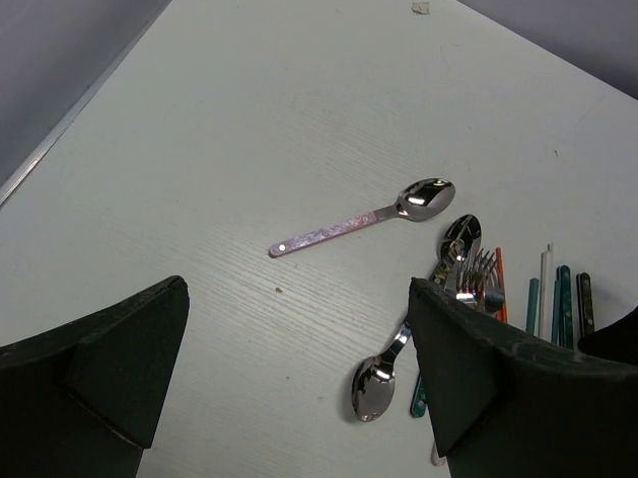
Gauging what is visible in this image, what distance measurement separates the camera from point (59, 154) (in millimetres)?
366

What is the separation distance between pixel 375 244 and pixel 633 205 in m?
0.37

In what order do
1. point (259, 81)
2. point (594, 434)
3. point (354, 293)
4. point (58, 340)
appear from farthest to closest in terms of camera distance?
1. point (259, 81)
2. point (354, 293)
3. point (58, 340)
4. point (594, 434)

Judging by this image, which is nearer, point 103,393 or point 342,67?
point 103,393

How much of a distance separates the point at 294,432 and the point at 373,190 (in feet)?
0.83

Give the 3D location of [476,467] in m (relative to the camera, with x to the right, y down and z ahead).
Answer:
(0.036, 0.052, 0.089)

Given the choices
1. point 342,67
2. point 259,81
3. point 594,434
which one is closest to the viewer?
point 594,434

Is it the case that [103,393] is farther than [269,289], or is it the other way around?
[269,289]

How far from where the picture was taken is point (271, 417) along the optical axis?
33.9cm

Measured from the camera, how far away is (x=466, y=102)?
0.51 m

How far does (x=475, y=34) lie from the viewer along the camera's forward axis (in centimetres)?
55.2

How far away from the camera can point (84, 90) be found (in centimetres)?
39.7

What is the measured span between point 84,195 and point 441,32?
0.48 m

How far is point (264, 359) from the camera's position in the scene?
35.3 centimetres

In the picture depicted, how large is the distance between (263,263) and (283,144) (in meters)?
0.13

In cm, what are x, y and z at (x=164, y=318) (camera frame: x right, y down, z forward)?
(-4.9, 2.5, 12.4)

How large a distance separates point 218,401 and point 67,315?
0.479 ft

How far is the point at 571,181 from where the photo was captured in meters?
0.51

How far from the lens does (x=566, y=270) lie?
17.98 inches

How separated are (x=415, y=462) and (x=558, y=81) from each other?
1.748 feet

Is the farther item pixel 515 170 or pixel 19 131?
pixel 515 170

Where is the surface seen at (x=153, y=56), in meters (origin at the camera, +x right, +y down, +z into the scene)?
(-0.178, -0.197, 0.422)

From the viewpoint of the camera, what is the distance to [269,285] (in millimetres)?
375
